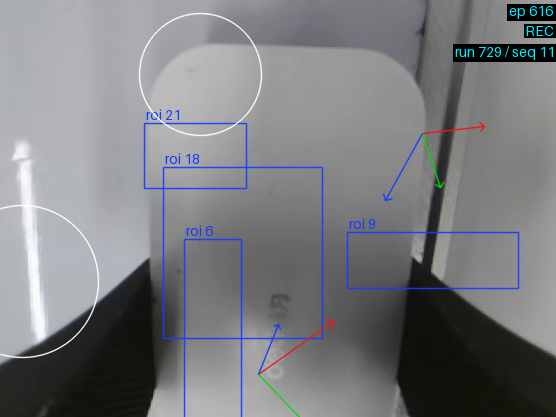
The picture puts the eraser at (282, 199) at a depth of 98mm.
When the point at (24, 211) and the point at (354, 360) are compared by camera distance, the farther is the point at (24, 211).
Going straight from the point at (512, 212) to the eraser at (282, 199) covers 90mm.
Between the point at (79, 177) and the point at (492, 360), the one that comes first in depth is the point at (492, 360).
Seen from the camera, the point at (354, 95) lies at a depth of 94mm.
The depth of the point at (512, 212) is 144mm.
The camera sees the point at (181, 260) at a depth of 100mm.
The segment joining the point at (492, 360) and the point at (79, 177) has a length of 135mm.
